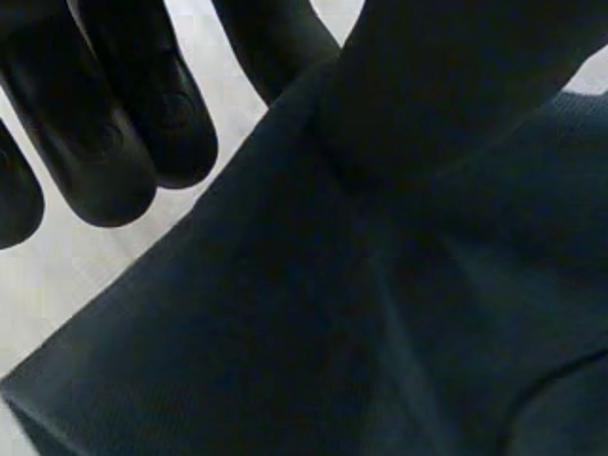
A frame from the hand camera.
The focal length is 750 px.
In this image, the depth of the spot at pixel column 78, row 229 is roughly 61.6 centimeters.
The photo places the spot at pixel column 59, row 260 at a depth of 60.3 centimeters.
The camera sees the spot at pixel column 42, row 275 at a depth of 59.4 centimeters.
Looking through the camera, the spot at pixel column 35, row 337 is about 57.8 centimeters away.
